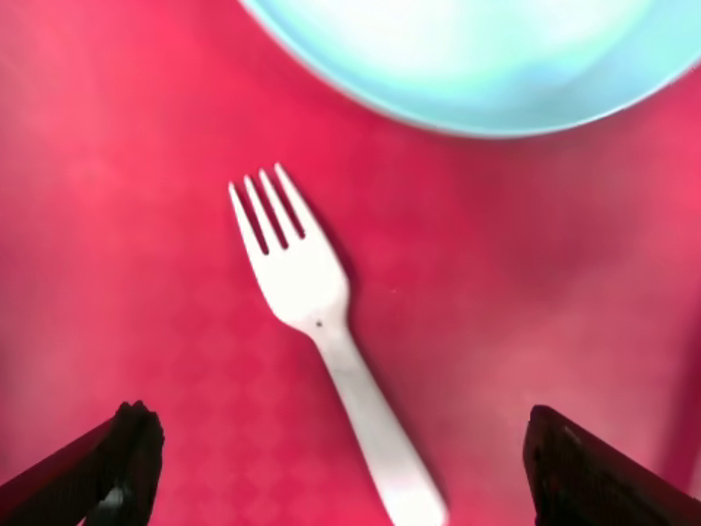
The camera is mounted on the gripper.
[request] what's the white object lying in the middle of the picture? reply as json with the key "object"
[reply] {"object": "fork"}
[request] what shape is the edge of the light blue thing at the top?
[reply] its edge is round and curved.
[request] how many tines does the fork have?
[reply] it has four tines.
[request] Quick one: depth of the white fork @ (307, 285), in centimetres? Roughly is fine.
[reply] 16 centimetres or so.
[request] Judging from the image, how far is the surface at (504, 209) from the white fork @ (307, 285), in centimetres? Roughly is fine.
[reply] About 7 centimetres.
